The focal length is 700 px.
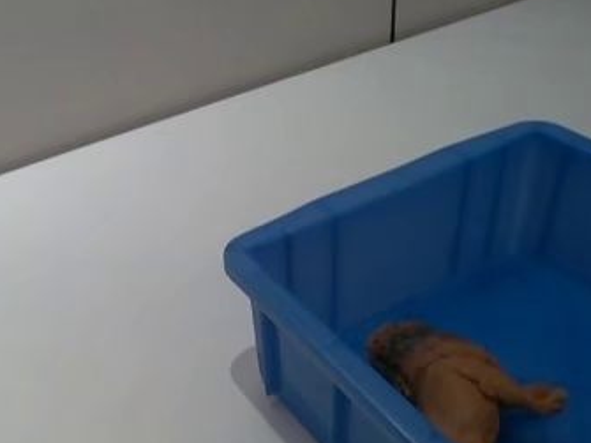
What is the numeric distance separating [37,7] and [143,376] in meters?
0.259

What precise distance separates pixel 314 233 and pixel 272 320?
0.171ft

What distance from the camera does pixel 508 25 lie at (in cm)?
65.5

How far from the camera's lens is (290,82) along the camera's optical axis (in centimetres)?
56.1

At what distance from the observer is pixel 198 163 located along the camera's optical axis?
1.508ft

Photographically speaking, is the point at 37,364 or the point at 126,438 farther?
the point at 37,364

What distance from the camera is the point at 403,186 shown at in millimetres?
296

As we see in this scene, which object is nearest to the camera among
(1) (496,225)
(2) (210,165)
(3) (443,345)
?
(3) (443,345)

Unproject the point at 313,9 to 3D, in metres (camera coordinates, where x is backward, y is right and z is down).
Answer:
(-0.567, 0.012, -0.166)

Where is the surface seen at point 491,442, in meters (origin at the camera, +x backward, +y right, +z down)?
(-0.243, 0.066, 0.075)

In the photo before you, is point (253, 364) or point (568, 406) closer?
point (568, 406)

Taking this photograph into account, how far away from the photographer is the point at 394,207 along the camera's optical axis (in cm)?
29.7

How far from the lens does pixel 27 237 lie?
0.391 meters

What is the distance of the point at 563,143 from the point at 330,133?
186 millimetres

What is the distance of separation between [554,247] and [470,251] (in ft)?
0.136

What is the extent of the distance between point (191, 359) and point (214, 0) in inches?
11.70

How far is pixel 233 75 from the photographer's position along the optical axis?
54.8 centimetres

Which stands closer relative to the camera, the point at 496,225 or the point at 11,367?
the point at 11,367

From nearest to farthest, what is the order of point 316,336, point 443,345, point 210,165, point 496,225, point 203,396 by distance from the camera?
1. point 316,336
2. point 443,345
3. point 203,396
4. point 496,225
5. point 210,165

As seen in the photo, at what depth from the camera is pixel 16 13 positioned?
16.66 inches

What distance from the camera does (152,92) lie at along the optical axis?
510mm

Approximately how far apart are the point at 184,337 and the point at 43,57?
0.766ft

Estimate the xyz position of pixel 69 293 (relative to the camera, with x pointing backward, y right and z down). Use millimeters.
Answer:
(-349, -118, 38)
